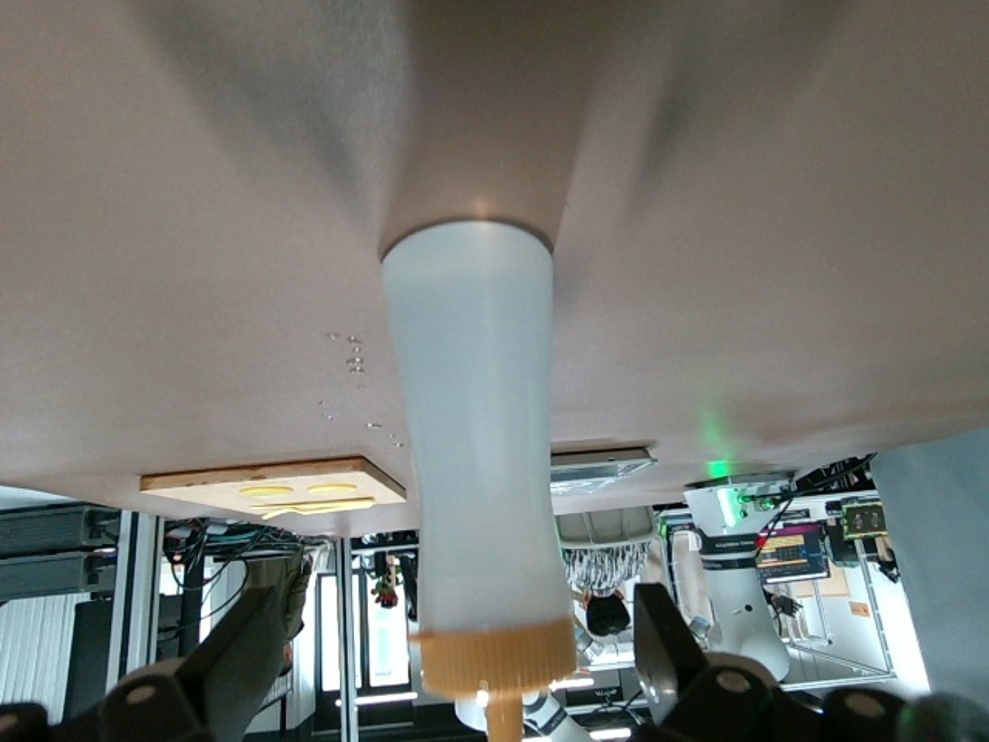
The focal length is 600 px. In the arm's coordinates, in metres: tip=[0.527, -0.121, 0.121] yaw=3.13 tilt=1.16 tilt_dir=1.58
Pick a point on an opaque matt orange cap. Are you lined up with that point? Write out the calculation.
Opaque matt orange cap: at (481, 660)
Where the gripper would land if it went straight down: (437, 194)
Offset right in the picture: about 0.004 m
Offset up in the picture: about -0.025 m
Picture right, in the arm's axes = (cos(yaw), sin(yaw)) = (cos(3.13), sin(3.13)) = (-1.000, 0.012)
Picture up, in the arm's axes = (-sin(yaw), cos(yaw)) = (-0.012, -1.000)
Move = offset right * picture right + offset up * picture up = 0.004 * (-1.000, 0.012) + (-0.025) * (-0.012, -1.000) = (-0.004, 0.025) m
Target = tip + move = (0.527, -0.121) + (-0.004, 0.025) = (0.523, -0.096) m
Distance to move = sqrt((-0.004)^2 + 0.025^2) = 0.025 m
Lined up (within 0.02 m)? 0.025 >= 0.02, so no
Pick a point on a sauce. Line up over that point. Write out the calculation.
Sauce: at (472, 462)
Where the gripper would land if it went straight down: (437, 194)
Offset right in the picture: about 0.005 m
Offset up in the picture: about -0.026 m
Picture right, in the arm's axes = (cos(yaw), sin(yaw)) = (cos(3.13), sin(3.13)) = (-1.000, 0.012)
Picture up, in the arm's axes = (-sin(yaw), cos(yaw)) = (-0.012, -1.000)
Move = offset right * picture right + offset up * picture up = 0.005 * (-1.000, 0.012) + (-0.026) * (-0.012, -1.000) = (-0.005, 0.026) m
Target = tip + move = (0.527, -0.121) + (-0.005, 0.026) = (0.522, -0.095) m
Distance to move = sqrt((-0.005)^2 + 0.026^2) = 0.026 m
Lined up already (within 0.02 m)? 0.026 >= 0.02, so no
